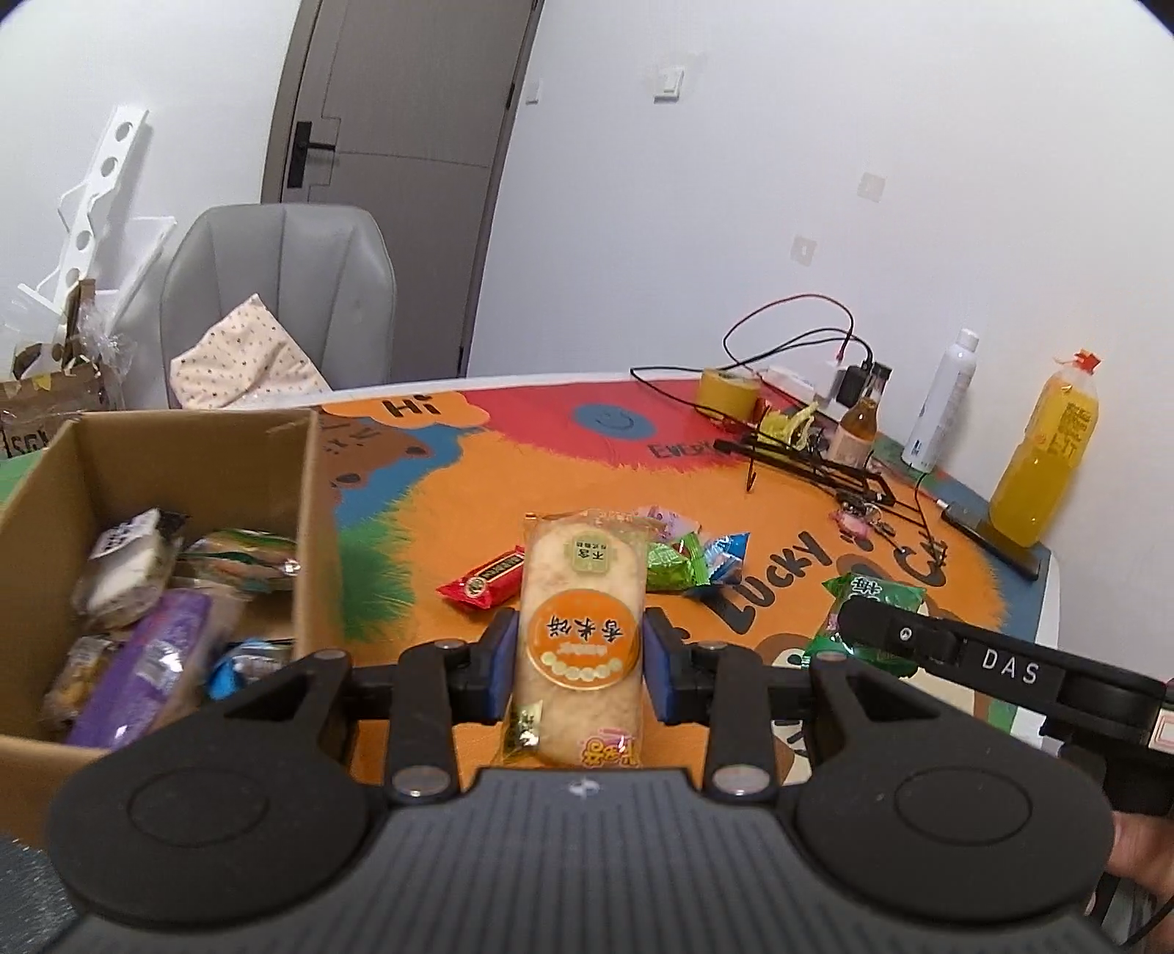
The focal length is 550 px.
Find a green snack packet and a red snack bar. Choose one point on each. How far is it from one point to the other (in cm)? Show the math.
Green snack packet: at (679, 568), depth ≈ 35.0 cm
Red snack bar: at (491, 584), depth ≈ 30.5 cm
Gap across the image ≈ 11.4 cm
Depth gap = 35.0 − 30.5 = 4.5 cm
Straight-line distance = √(gap across the image² + depth gap²) = √(11.4² + 4.5²) = 12.3 cm
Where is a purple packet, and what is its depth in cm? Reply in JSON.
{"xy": [165, 650], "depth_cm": 17.8}
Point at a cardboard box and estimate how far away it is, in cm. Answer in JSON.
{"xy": [226, 468], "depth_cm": 25.1}
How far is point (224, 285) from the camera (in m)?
0.81
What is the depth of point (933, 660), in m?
0.14
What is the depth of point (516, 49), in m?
1.52
